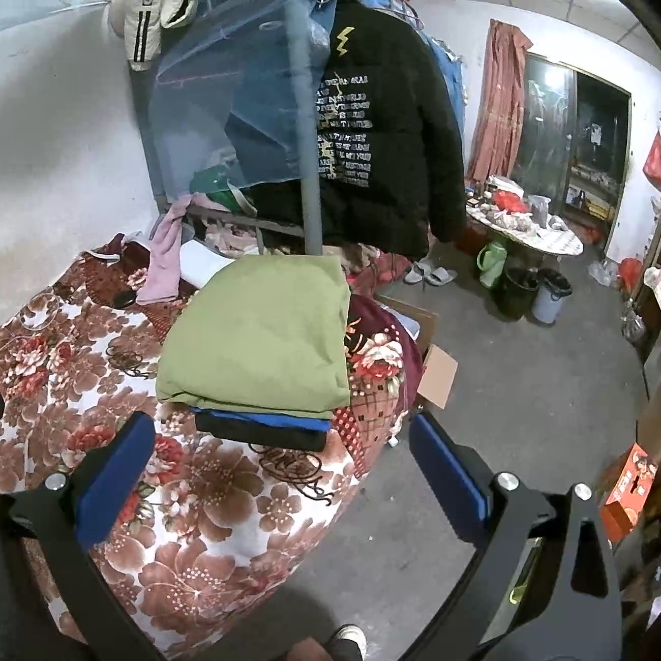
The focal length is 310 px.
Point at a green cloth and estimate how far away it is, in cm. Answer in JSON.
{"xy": [258, 340], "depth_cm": 50.0}
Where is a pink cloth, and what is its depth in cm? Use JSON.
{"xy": [158, 288], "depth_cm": 102.3}
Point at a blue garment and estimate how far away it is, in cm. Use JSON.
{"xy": [280, 421], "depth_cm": 48.0}
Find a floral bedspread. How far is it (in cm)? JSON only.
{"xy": [218, 521], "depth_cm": 46.0}
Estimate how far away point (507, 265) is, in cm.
166.4
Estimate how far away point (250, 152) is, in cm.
78.5
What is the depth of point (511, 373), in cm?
129.7
